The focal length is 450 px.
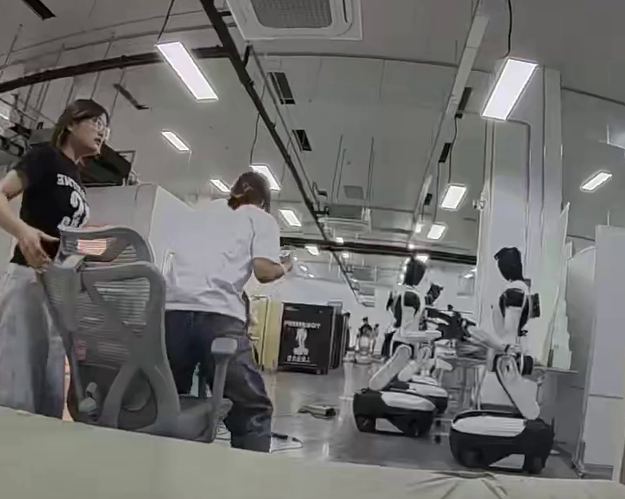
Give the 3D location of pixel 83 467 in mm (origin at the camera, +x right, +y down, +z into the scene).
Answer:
(-486, 409, 789)

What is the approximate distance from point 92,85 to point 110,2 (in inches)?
76.50

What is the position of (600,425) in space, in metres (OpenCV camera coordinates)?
(1.948, 1.111, 2.480)

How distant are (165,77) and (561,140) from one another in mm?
6085

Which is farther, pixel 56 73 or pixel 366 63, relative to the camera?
pixel 366 63

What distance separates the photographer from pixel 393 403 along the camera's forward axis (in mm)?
3532

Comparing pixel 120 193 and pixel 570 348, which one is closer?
pixel 570 348

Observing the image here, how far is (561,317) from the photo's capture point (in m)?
3.392

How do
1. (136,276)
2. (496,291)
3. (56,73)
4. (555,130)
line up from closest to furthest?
(136,276), (496,291), (56,73), (555,130)

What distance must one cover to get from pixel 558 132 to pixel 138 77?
20.872 ft

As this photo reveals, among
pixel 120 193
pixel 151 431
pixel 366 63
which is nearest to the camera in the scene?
pixel 151 431

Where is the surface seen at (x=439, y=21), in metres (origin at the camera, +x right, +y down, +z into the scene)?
(1.458, -2.959, 5.255)

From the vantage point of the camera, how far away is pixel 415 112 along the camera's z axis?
711.3 cm

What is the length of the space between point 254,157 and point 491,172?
402.2 cm

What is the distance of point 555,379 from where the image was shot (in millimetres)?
3235

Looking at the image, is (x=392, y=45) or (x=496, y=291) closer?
(x=496, y=291)

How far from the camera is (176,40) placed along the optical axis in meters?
4.132

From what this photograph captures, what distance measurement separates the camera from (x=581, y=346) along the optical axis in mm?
2897

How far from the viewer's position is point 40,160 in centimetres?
149.2

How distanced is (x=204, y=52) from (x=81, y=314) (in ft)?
14.079

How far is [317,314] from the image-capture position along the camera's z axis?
735.1 cm

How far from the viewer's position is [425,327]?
12.163ft

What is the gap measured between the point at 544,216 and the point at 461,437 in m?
4.100
